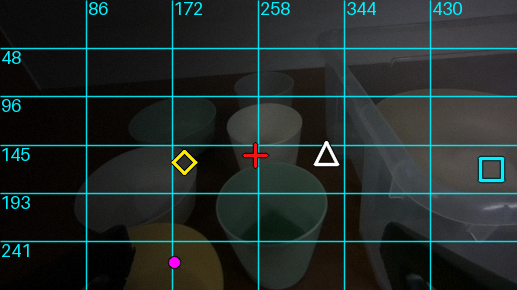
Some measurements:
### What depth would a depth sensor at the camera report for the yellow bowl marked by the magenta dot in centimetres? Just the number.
23.2

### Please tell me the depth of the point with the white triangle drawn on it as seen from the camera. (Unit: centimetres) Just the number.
34.6

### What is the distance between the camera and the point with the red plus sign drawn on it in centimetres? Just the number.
24.8

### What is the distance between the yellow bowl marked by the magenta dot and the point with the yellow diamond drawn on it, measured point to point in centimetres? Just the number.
11.4

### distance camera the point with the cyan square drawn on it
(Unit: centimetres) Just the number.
29.0

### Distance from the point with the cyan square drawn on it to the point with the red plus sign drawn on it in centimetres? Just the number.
26.7

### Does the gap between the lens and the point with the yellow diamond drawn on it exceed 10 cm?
Yes

